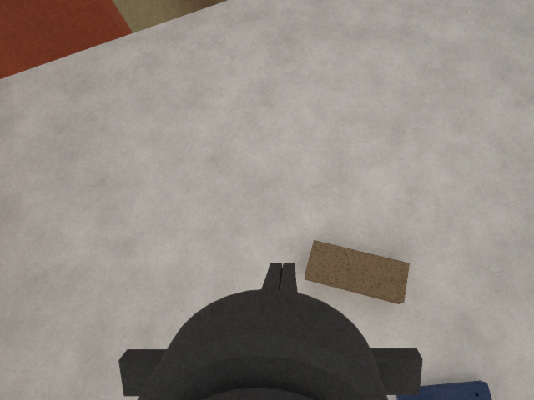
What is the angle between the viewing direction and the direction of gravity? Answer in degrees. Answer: 23°.
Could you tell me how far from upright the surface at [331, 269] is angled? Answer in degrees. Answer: 90°.
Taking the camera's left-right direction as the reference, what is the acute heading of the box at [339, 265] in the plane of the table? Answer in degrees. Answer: 17°.
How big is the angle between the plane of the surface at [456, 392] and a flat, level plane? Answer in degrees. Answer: 0°.
